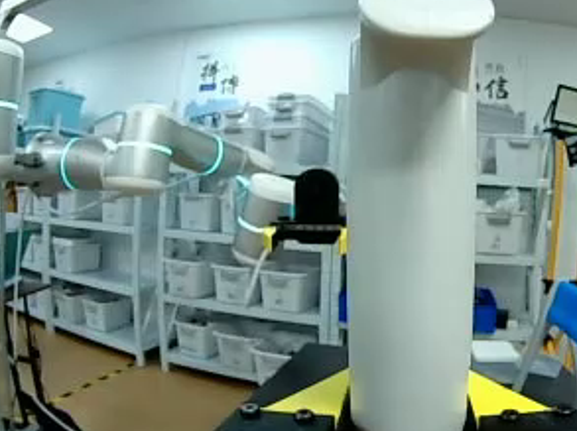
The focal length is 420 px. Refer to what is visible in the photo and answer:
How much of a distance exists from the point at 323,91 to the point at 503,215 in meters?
1.574

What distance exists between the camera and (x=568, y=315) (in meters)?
0.482

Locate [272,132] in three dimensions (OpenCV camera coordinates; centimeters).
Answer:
(-10.4, -47.9, 241.7)

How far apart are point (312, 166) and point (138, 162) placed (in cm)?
175.7

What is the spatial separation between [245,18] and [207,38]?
37.3 centimetres

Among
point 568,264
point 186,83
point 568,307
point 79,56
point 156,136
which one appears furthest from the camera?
point 79,56

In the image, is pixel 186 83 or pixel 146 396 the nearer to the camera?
pixel 146 396

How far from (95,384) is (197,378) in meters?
0.714

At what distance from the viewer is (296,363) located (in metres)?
0.958

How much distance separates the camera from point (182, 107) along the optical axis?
3.306 meters

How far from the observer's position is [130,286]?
2891 millimetres

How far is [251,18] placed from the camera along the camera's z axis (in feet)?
10.234

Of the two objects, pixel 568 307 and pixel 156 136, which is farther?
pixel 156 136

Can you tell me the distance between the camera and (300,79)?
2954 mm

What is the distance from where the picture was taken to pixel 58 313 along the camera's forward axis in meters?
3.253

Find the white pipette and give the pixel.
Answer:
[412,278]

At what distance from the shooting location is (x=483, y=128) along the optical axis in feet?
8.094

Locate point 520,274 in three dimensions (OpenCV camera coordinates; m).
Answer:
(1.477, 0.388, 2.354)
